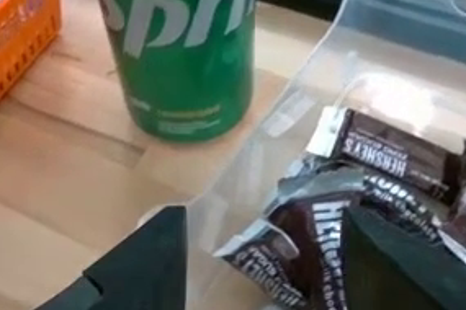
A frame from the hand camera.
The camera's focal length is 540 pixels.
At its longest, the dark brown mini candy bar at pixel x=353, y=139 measures roughly 6.6 cm.
The depth of the dark brown mini candy bar at pixel x=353, y=139 is 24.5 cm.
